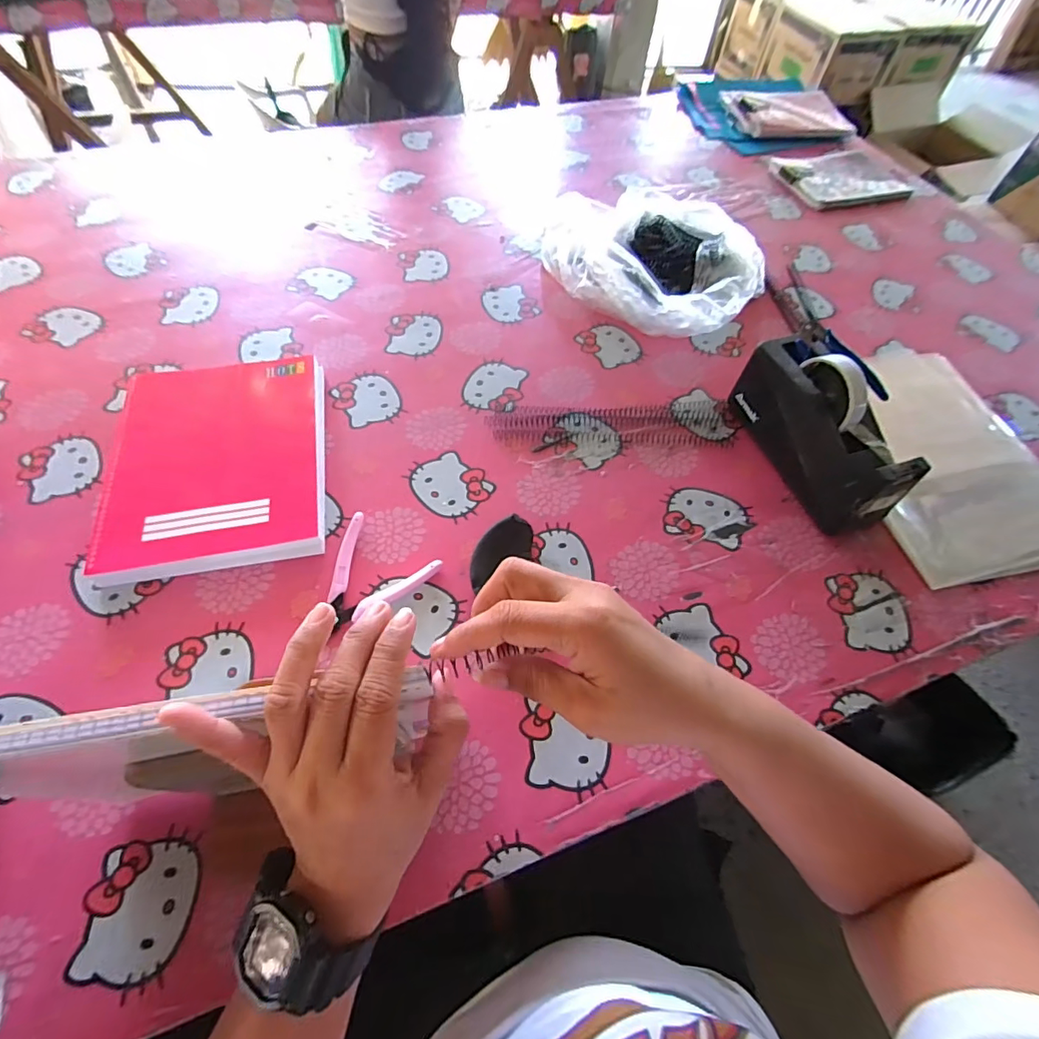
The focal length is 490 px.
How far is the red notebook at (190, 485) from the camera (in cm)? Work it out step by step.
Opposite edges: (103, 484), (324, 484)
Physical size ≈ 23.3 cm
Size in pixels = 324 - 103 = 221 px
Distance from the camera = focal length · physical size / size in pixels = 490 · 23.3 / 221 = 51.7 cm
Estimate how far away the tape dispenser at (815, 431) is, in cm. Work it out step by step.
Opposite edges: (760, 345), (886, 516)
Physical size ≈ 22.7 cm
Size in pixels = √((886 - 760)² + (516 - 345)²) = 212 px
Distance from the camera = focal length · physical size / size in pixels = 490 · 22.7 / 212 = 52.5 cm
